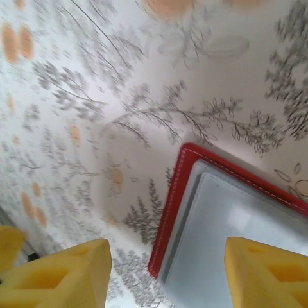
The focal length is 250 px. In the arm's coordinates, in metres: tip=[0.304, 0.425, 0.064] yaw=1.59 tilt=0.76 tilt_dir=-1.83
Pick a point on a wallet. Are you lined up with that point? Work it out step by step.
Wallet: pixel (169, 212)
Where the gripper would land if lowered vertically: (229, 205)
Error right in the image: about -0.040 m
Error up in the image: about -0.017 m
Image right, in the arm's axes = (cos(yaw), sin(yaw)) = (cos(1.59), sin(1.59)) = (-0.019, 1.000)
Image up, in the arm's axes = (-sin(yaw), cos(yaw)) = (-1.000, -0.019)
Move = error right * image right + error up * image up = -0.040 * (-0.019, 1.000) + (-0.017) * (-1.000, -0.019) = (0.018, -0.040) m
Goal = tip + move = (0.304, 0.425) + (0.018, -0.040) = (0.322, 0.385) m
Length of the move = sqrt(0.018^2 + (-0.040)^2) = 0.044 m
Lined up (within 0.02 m)? 0.044 >= 0.02, so no
